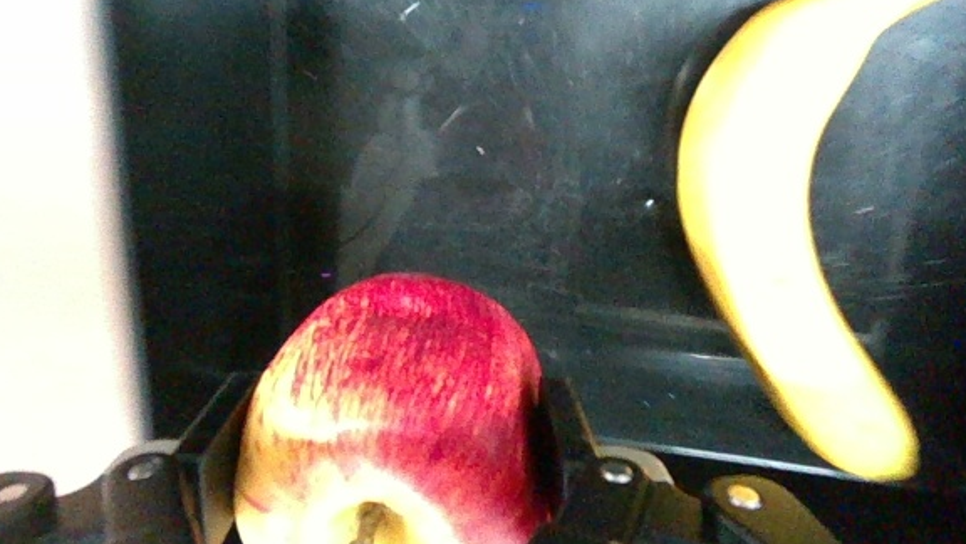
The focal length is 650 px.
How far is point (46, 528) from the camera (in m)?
0.102
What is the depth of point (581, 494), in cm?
10.6
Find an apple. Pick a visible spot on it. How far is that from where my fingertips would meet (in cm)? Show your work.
Where the fingertips would meet: at (398, 424), depth ≈ 16.4 cm
Apple: at (388, 460), depth ≈ 12.0 cm
Forward = object depth − fingertip depth = 12.0 − 16.4 = -4.4 cm
Right of the fingertips ≈ 0.1 cm
Down from the fingertips ≈ -1.0 cm
Distance = √(forward² + right² + down²) = √((-4.4)² + 0.1² + (-1.0)²) = 4.5 cm
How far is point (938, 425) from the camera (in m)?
0.261
